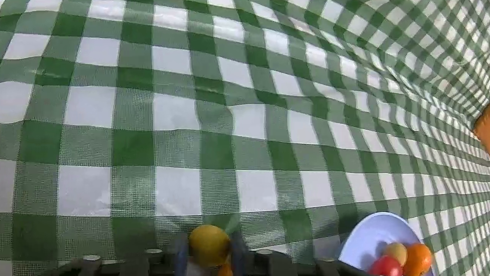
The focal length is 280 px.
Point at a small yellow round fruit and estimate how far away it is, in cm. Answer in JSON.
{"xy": [210, 243], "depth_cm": 14.6}
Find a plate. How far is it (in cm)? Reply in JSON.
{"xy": [379, 229], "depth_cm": 22.8}
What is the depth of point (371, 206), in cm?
24.8
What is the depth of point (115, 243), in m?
0.152
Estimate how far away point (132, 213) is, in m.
0.163
